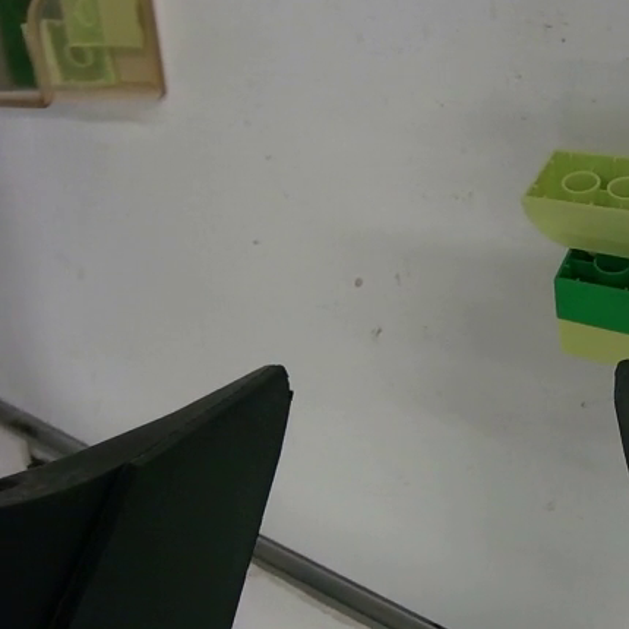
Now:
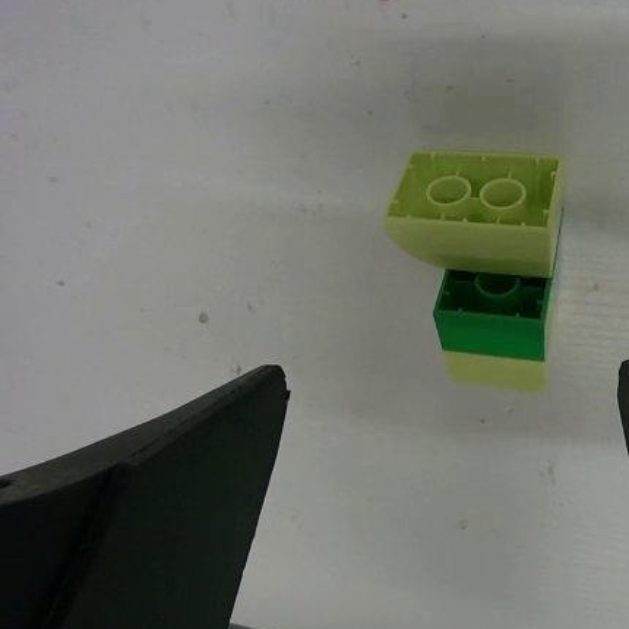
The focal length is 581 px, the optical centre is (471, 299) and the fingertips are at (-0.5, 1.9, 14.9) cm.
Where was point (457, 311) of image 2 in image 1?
[574, 280]
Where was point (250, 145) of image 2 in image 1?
[422, 139]
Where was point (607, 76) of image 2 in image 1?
out of view
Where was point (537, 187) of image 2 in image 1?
out of view
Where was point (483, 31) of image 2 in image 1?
[628, 54]
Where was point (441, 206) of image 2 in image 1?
[572, 193]
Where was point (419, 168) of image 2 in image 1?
[558, 164]
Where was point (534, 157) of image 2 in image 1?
out of view
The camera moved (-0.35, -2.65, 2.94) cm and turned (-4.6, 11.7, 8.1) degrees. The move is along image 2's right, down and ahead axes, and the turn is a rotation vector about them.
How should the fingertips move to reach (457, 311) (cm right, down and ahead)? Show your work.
In image 1: (574, 280)
Lens distortion: small
Corrected for the turn = (574, 280) rotated by (4.6, -11.7, -8.1) degrees = (448, 228)
Disparity in y = 228 - 311 = -83 px
Pixels from centre = 228 - 299 = -71 px
Depth = (focal length * move down - pixels from centre * move ahead) / disparity = (581 * (-2.65) - (-71) * 2.94) / (-83) = (-1539.65 - (-208.74)) / (-83) = -1330.91 / (-83) = 16.0 cm
Right of the camera = (x - centre x) * depth / focal length = (457 - 471) * 16.0 / 581 = -0.4 cm
Down from the camera = (y - centre y) * depth / focal length = (311 - 299) * 16.0 / 581 = 0.3 cm
Offset = (right, down, depth) - fingertips = (-0.4, 0.3, 16.0) - (-0.5, 1.9, 14.9) = (0.1, -1.6, 1.1) cm
Is that point where the fingertips would close? no
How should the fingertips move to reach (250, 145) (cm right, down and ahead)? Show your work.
In image 1: (422, 139)
Lens distortion: small
Corrected for the turn = (422, 139) rotated by (4.6, -11.7, -8.1) degrees = (268, 97)
Disparity in y = 97 - 145 = -48 px
Pixels from centre = 97 - 299 = -202 px
Depth = (focal length * move down - pixels from centre * move ahead) / disparity = (581 * (-2.65) - (-202) * 2.94) / (-48) = (-1539.65 - (-593.88)) / (-48) = -945.77 / (-48) = 19.7 cm
Right of the camera = (x - centre x) * depth / focal length = (250 - 471) * 19.7 / 581 = -7.5 cm
Down from the camera = (y - centre y) * depth / focal length = (145 - 299) * 19.7 / 581 = -5.2 cm
Offset = (right, down, depth) - fingertips = (-7.5, -5.2, 19.7) - (-0.5, 1.9, 14.9) = (-7.0, -7.1, 4.8) cm
Is that point where the fingertips would close? no
